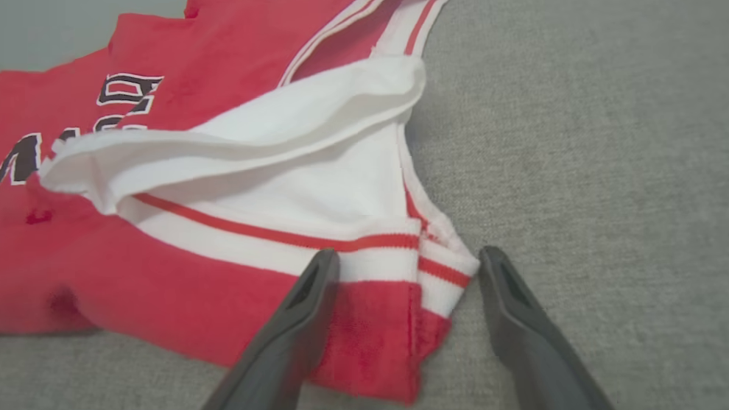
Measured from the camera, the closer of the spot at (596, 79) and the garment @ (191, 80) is the spot at (596, 79).
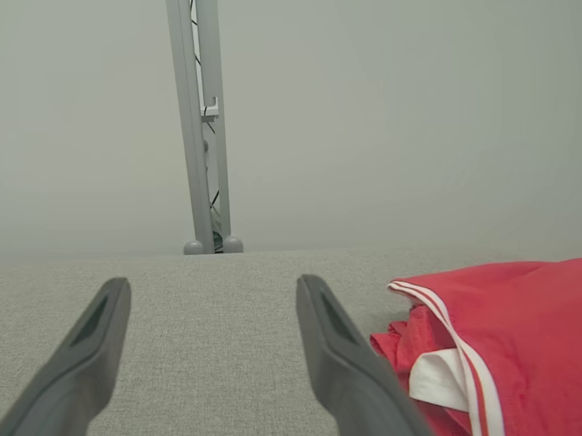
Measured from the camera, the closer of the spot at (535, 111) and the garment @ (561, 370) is the garment @ (561, 370).
